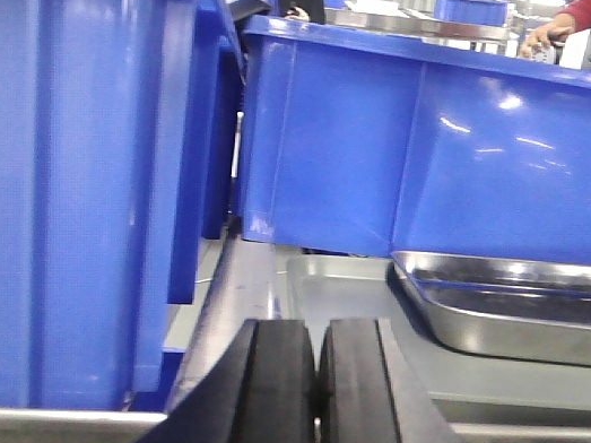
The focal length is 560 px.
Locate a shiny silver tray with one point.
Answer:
(547, 312)

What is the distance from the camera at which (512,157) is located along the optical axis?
45.7 cm

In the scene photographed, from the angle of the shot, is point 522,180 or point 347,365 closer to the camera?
point 347,365

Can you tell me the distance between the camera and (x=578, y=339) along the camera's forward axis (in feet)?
1.061

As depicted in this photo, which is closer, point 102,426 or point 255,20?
point 102,426

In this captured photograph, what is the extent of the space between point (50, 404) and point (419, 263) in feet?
1.050

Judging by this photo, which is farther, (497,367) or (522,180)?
(522,180)

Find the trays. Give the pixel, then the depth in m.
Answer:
(446, 148), 0.449 m

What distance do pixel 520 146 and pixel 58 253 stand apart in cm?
38.2

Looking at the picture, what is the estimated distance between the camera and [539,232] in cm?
47.6

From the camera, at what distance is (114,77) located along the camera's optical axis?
7.01 inches

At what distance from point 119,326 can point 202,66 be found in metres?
0.166

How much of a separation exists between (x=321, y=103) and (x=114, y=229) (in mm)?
273

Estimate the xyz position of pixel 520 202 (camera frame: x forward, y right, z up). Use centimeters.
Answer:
(46.7, 18.9, 1.6)

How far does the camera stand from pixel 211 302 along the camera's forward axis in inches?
12.66

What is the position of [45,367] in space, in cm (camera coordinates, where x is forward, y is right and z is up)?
(19.9, -8.6, -5.0)

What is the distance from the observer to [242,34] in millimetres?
429

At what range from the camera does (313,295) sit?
412 millimetres

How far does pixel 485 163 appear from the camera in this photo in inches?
17.94
